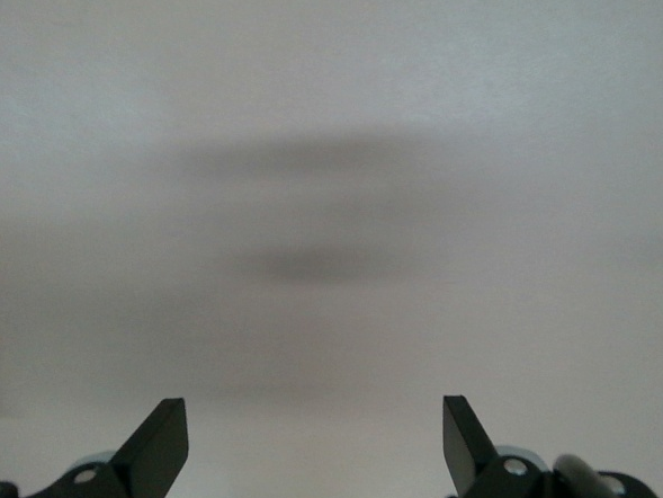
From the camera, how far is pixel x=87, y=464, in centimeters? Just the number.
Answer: 10.9
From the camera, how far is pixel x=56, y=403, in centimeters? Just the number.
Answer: 51.9
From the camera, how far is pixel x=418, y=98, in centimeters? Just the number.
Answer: 35.3
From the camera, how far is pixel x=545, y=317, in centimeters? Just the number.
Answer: 38.8
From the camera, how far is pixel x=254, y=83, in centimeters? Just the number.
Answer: 37.3
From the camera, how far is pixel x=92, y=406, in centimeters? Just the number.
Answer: 51.0
